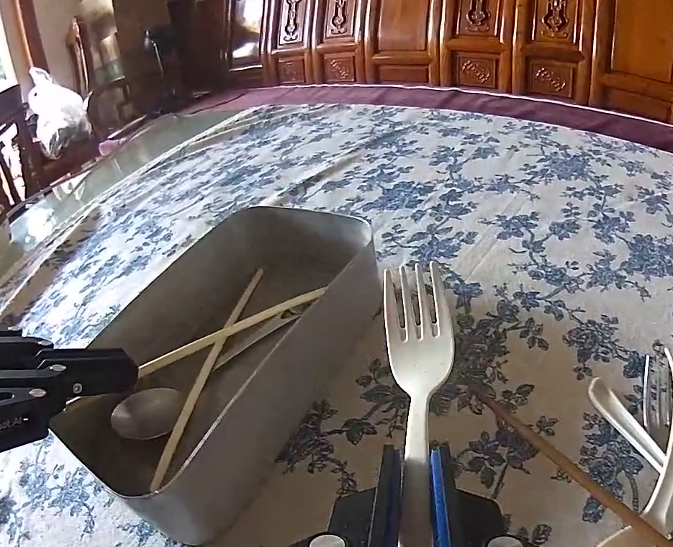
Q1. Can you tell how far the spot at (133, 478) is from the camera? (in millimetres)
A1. approximately 216 mm

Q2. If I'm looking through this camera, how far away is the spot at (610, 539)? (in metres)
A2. approximately 0.13 m

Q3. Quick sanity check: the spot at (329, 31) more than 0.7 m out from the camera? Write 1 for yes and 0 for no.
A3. 1

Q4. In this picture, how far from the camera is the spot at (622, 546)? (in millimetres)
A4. approximately 127 mm

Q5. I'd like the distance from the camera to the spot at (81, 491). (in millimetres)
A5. approximately 214 mm

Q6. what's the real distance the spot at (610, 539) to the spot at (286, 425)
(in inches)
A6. approximately 6 in

